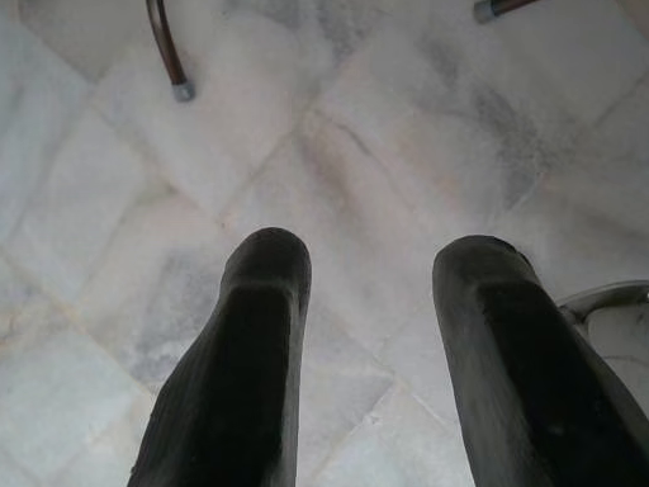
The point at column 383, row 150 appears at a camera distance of 60.4 cm.
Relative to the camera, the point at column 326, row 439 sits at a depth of 61.8 cm.
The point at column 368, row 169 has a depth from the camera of 60.7 cm.
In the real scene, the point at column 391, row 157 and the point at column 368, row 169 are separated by 3.0 cm, point to point.
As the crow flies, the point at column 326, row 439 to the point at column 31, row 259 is 45.4 cm.
